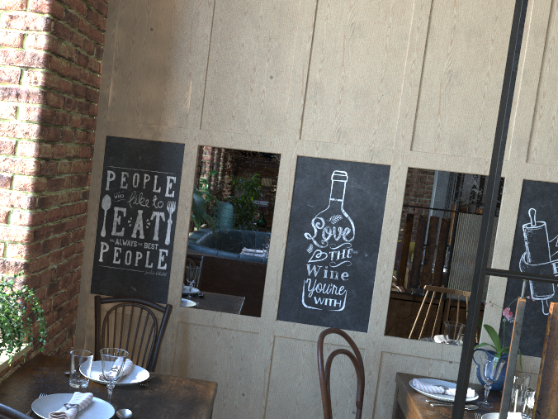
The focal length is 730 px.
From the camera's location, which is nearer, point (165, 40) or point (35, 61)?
point (35, 61)

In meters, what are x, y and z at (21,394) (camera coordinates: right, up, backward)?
(-0.87, -0.63, -2.37)

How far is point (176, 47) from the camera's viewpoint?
11.0 feet

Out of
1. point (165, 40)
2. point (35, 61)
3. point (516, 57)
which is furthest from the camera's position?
point (165, 40)

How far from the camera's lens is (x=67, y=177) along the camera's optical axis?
2.99 meters

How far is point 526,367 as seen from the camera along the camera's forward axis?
3.43 metres

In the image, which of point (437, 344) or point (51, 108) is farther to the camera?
point (437, 344)

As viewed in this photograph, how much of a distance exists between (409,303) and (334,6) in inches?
54.0

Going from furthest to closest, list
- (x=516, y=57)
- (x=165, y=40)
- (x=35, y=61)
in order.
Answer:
(x=165, y=40), (x=35, y=61), (x=516, y=57)

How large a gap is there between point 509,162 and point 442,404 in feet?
3.59

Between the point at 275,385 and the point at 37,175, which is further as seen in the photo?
the point at 275,385

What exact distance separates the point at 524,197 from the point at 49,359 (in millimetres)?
2147

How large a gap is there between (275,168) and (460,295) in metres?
1.00

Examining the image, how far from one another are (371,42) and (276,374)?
61.8 inches

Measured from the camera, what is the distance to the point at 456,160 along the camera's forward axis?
133 inches

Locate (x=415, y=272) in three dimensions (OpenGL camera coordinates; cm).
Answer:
(60, -28, -341)

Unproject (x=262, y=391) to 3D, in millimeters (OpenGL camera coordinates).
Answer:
(-75, -854, -3444)

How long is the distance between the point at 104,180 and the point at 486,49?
5.88 ft

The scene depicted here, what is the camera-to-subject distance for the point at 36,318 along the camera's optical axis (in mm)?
2797

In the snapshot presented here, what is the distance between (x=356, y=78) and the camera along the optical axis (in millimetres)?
3362

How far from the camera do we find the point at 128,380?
2.69 metres

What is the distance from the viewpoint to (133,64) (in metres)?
3.36

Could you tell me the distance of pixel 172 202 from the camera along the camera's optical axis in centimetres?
340
